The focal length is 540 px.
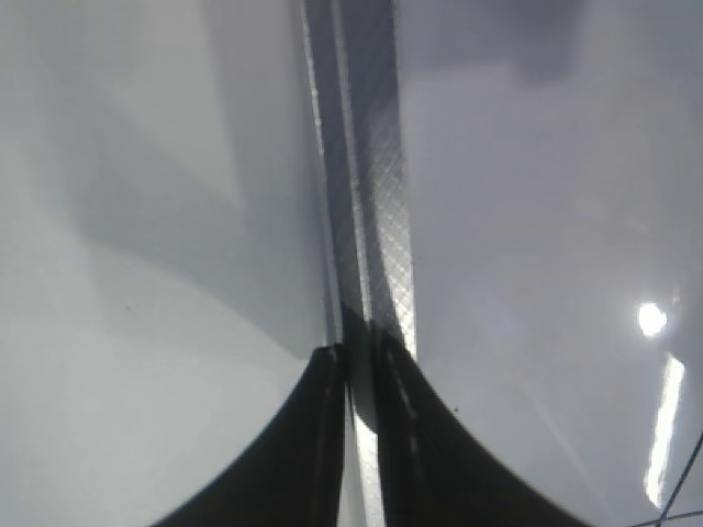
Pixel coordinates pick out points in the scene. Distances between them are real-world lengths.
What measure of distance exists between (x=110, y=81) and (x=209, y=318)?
0.068 m

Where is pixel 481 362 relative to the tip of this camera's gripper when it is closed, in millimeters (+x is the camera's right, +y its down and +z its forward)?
(42, 8, 62)

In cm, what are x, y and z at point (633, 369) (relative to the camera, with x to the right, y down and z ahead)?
(10.1, 4.4, 19.5)

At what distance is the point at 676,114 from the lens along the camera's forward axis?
0.161 m

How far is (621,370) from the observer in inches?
7.65

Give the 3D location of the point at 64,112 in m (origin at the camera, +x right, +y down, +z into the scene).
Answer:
(-0.069, -0.032, 0.131)

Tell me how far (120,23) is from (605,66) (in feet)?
0.419

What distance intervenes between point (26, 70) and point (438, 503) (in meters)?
0.128

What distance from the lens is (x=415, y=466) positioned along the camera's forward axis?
7.5 cm

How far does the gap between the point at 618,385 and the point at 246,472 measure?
0.167m

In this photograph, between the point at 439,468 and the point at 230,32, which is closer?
the point at 439,468

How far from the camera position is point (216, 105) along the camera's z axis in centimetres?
13.6

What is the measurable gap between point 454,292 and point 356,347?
0.043 metres

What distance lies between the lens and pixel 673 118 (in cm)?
16.1

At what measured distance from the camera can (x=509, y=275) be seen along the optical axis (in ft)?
0.563

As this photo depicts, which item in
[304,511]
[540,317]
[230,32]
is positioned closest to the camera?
[304,511]

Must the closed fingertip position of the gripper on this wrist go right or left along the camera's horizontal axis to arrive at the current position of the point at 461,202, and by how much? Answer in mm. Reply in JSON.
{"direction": "right", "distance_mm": 30}

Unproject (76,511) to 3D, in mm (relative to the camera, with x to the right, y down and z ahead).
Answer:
(-88, 85, 174)

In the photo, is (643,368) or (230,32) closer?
(230,32)

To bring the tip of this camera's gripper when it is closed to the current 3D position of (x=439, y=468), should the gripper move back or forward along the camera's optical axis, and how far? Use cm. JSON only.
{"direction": "back", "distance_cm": 4.7}

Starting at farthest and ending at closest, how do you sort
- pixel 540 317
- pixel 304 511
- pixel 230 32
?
1. pixel 540 317
2. pixel 230 32
3. pixel 304 511

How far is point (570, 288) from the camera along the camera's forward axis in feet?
0.582

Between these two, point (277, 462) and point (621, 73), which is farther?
point (621, 73)

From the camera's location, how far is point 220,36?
131 mm

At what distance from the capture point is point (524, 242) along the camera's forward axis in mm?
168

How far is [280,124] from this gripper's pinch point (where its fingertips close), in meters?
0.069
